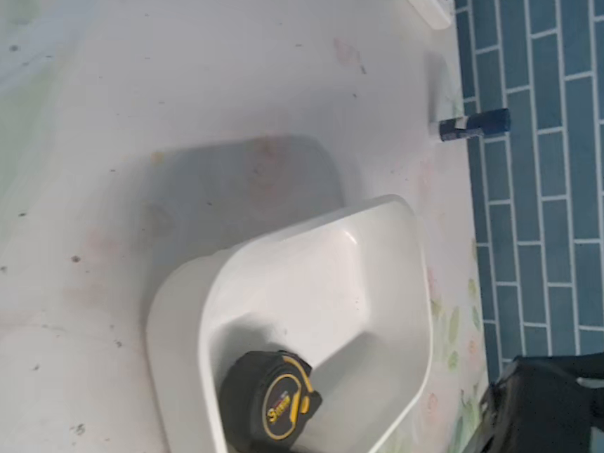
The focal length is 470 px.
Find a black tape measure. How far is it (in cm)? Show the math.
Position in the image: (267, 397)
Edge pixels: (227, 374), (302, 428)
Size in pixels = √((302 - 227)² + (428 - 374)²) = 92 px
Actual size ≈ 6.2 cm
Depth = focal length · actual size / size in pixels = 470 · 6.2 / 92 = 31.7 cm
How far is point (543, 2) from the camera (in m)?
0.649
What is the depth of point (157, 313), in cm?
24.9
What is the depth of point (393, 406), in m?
0.376
